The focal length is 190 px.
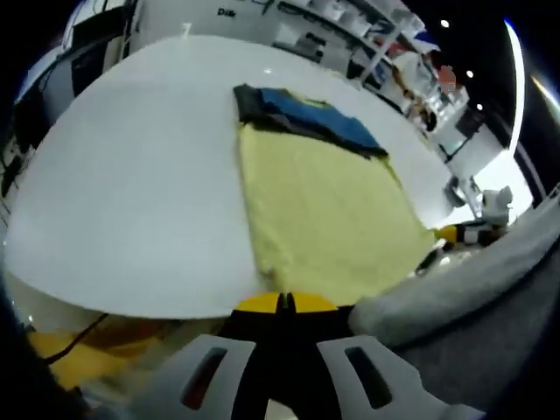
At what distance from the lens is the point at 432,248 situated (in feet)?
0.933

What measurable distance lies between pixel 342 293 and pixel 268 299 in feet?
0.351

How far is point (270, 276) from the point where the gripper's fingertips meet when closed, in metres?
0.043

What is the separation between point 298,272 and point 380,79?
374.1 centimetres

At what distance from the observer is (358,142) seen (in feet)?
1.201

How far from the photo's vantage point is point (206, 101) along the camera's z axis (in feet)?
0.863

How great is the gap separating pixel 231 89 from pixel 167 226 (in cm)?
30.9

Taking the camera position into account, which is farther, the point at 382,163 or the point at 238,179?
the point at 382,163

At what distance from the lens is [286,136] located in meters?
0.285

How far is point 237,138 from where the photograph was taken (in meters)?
0.242

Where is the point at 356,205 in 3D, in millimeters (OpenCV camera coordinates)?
(110, -8, 268)

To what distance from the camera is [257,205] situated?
7.73 inches

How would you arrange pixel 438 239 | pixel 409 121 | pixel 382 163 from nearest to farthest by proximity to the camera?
pixel 438 239
pixel 382 163
pixel 409 121

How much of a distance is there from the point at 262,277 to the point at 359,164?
286mm

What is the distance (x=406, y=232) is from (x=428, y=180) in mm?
478

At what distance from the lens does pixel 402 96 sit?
121.3 centimetres

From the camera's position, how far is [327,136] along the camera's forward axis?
1.098 feet

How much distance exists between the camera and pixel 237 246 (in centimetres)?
16.9

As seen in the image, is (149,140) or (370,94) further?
(370,94)

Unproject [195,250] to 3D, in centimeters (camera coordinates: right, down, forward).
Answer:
(-7.9, 3.6, 15.0)

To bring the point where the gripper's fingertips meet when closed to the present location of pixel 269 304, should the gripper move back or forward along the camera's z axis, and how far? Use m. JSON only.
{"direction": "back", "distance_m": 0.031}

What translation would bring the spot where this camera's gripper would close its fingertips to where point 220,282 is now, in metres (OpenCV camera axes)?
(-0.052, 0.011, 0.022)

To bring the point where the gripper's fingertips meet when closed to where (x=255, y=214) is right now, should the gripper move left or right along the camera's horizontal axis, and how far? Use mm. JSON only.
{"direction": "left", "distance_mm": 27}

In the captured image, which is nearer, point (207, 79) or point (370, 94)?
point (207, 79)

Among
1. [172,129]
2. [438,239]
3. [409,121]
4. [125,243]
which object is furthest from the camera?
[409,121]

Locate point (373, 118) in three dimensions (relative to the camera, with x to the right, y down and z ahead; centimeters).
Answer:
(35.9, -37.1, 62.4)

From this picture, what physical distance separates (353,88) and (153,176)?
111.0cm
